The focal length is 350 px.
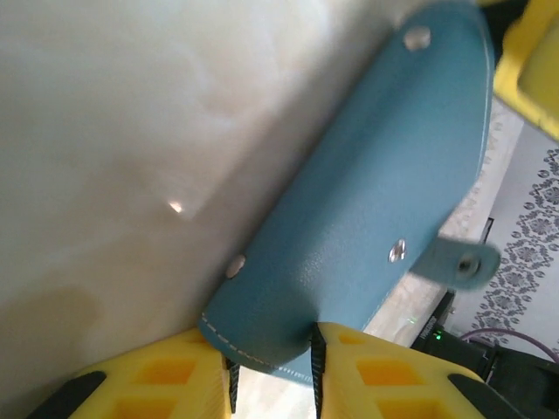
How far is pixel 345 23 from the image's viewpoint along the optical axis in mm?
88

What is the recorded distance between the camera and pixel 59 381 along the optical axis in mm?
62

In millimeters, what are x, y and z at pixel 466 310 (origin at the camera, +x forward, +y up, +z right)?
(723, -208, 410)

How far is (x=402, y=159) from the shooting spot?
101mm

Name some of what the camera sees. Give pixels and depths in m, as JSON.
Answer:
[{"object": "holder", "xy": [367, 201], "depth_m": 0.097}]

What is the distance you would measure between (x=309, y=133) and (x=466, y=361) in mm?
423

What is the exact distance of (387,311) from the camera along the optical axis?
23.8 centimetres

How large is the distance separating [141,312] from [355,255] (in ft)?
0.204

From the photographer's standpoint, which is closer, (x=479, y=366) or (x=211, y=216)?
(x=211, y=216)

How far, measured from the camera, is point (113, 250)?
6.1cm

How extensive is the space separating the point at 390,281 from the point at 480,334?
0.713m

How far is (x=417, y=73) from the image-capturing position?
0.303 feet

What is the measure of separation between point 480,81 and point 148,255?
0.108 meters

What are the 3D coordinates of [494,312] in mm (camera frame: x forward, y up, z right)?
(681, -200, 443)

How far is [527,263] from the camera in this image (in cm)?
60.8

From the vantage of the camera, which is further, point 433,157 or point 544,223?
point 544,223

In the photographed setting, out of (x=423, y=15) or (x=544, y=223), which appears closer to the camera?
(x=423, y=15)

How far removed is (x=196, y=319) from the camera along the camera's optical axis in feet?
0.278
